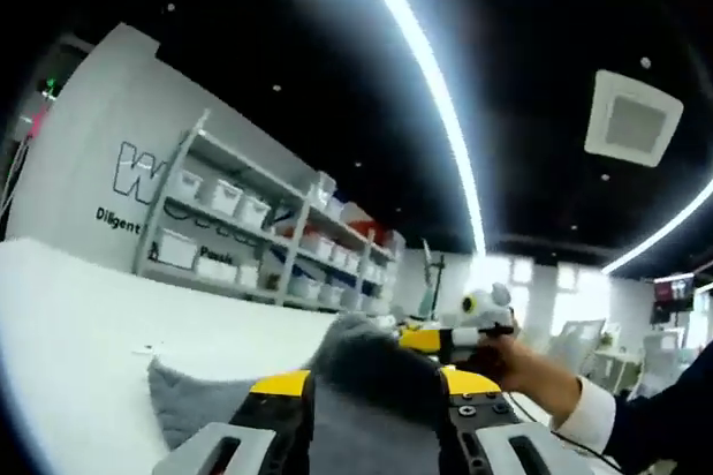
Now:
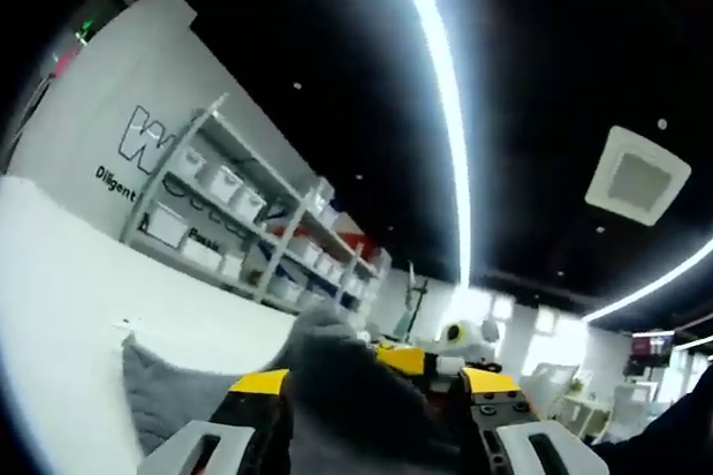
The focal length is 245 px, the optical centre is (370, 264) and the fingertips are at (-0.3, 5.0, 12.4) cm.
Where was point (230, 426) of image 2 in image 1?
[250, 428]
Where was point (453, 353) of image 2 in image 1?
[467, 324]
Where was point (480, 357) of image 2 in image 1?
[494, 323]
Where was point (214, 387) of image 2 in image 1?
[238, 395]
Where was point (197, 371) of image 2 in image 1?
[222, 382]
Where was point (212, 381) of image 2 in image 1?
[236, 389]
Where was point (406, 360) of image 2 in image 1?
[424, 340]
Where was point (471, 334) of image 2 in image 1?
[483, 303]
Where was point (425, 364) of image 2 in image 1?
[441, 341]
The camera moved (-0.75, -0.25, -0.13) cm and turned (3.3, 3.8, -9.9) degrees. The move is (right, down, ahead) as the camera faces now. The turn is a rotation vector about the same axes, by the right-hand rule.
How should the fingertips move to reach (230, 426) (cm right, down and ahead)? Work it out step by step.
Match in image 1: (250, 428)
Lens distortion: large, but it mostly cancels out here
Without the rotation = (250, 428) rotated by (-3.3, -3.8, 9.9) degrees = (193, 430)
Parallax in x = 193 - 230 = -37 px
Pixels from centre = 193 - 370 = -177 px
Depth = (focal length × move right - pixels from centre × move ahead) / parallax = (245 × (-0.75) - (-177) × (-0.13)) / (-37) = (-183.75 - 23.01) / (-37) = -206.76 / (-37) = 5.6 cm
Right of the camera ≈ -4.5 cm
Down from the camera ≈ 5.2 cm
Offset = (right, down, depth) - fingertips = (-4.5, 5.2, 5.6) - (-0.3, 5.0, 12.4) = (-4.2, 0.2, -6.8) cm
Between the fingers? no
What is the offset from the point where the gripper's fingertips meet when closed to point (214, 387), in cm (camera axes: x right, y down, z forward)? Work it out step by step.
Match in image 1: (238, 395)
Lens distortion: too large to triangulate
Depth ≈ 20.2 cm
Right of the camera ≈ -17.0 cm
Down from the camera ≈ 13.4 cm
Offset = (right, down, depth) - fingertips = (-17.0, 13.4, 20.2) - (-0.3, 5.0, 12.4) = (-16.7, 8.4, 7.8) cm
Between the fingers? no
